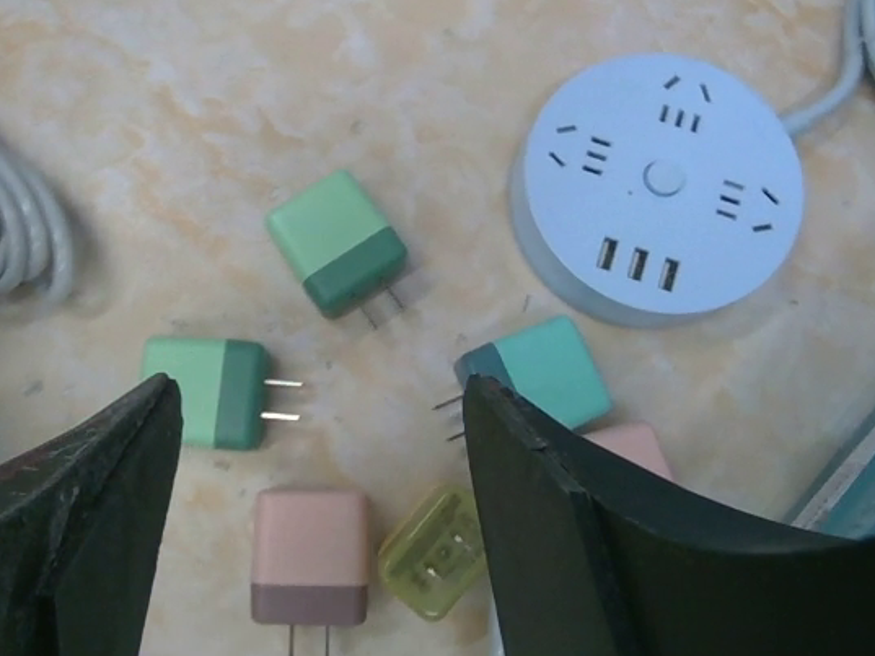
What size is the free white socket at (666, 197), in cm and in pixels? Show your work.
Real span ≈ 10.7 cm
Endpoints: (531, 130), (786, 258)
Apparent span = √((786 − 531)² + (258 − 130)²) = 285 px
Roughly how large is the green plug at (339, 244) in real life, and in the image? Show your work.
Real span ≈ 4.9 cm
Endpoints: (303, 190), (372, 293)
Apparent span = √((372 − 303)² + (293 − 190)²) = 124 px
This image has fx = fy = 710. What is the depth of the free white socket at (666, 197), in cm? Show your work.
Distance = focal length × real span ÷ apparent span = 710 × 10.7 ÷ 285 = 26.7 cm
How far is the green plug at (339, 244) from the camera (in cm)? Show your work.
Distance = focal length × real span ÷ apparent span = 710 × 4.9 ÷ 124 = 28.1 cm
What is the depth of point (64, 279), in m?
0.29
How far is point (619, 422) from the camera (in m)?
0.28
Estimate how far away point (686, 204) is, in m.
0.27
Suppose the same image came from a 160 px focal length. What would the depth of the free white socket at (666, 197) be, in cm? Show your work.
Distance = focal length × real span ÷ apparent span = 160 × 10.7 ÷ 285 = 6.0 cm
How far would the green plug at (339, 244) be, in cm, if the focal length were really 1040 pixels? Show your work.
Distance = focal length × real span ÷ apparent span = 1040 × 4.9 ÷ 124 = 41.1 cm
